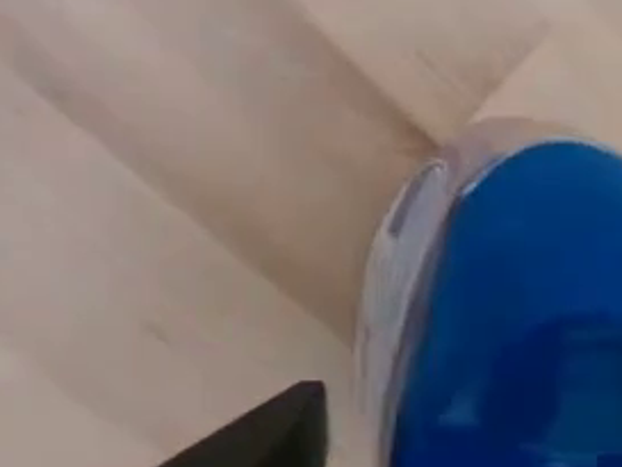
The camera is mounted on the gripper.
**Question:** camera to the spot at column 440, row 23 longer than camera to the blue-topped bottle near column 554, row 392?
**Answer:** yes

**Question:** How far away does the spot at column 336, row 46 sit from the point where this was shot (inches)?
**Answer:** about 6.1 inches

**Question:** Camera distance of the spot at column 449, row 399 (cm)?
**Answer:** about 7.8 centimeters

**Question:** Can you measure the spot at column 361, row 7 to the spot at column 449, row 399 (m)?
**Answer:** about 0.099 meters

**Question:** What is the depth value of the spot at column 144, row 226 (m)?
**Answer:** about 0.159 meters

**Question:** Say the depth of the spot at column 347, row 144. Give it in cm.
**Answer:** about 15.7 centimeters

